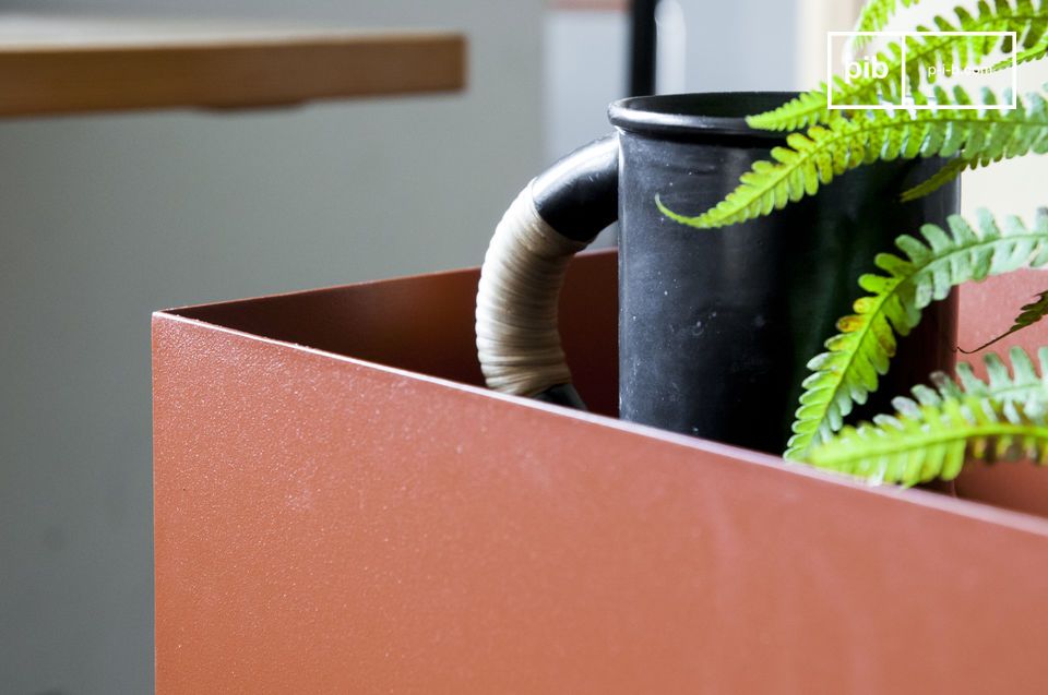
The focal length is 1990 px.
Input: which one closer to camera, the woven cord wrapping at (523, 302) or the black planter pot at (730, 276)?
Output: The black planter pot
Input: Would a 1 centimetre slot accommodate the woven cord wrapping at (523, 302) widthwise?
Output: No
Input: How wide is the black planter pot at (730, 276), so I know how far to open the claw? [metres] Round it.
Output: 0.14 metres
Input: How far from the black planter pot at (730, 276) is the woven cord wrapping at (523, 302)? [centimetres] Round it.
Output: 14 centimetres
